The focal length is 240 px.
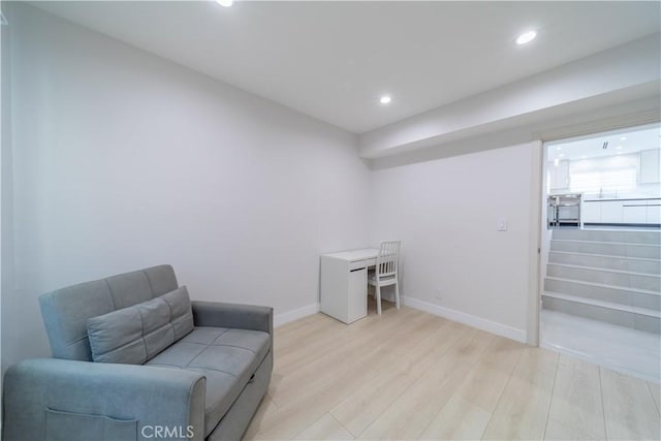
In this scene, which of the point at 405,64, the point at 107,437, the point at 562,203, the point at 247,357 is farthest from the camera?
the point at 562,203

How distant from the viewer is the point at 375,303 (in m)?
3.45

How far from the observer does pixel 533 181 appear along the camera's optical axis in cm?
232

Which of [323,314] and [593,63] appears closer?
[593,63]

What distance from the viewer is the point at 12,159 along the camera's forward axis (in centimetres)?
142

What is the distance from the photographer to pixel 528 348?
90.4 inches

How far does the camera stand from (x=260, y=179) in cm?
258

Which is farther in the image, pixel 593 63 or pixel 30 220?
pixel 593 63

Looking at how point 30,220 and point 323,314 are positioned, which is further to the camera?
point 323,314

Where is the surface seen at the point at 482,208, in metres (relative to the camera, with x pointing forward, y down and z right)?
(2.68, -0.14, 1.72)

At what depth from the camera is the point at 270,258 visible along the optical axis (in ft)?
8.76

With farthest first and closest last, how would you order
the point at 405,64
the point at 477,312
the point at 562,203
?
the point at 562,203 → the point at 477,312 → the point at 405,64

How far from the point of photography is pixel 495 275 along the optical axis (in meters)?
2.60

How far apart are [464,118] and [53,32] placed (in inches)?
132

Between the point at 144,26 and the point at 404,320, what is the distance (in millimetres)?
3605

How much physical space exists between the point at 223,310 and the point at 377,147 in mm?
2762

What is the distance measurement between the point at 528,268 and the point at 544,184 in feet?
3.00

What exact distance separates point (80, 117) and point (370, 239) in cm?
339

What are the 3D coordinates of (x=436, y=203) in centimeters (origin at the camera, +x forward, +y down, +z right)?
(308, -21, 138)

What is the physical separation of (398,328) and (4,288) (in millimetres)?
3069

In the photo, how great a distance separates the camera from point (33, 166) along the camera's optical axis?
4.85ft

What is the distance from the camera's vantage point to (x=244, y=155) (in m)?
2.45

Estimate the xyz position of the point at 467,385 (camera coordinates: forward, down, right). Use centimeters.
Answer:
(179, 125, 103)
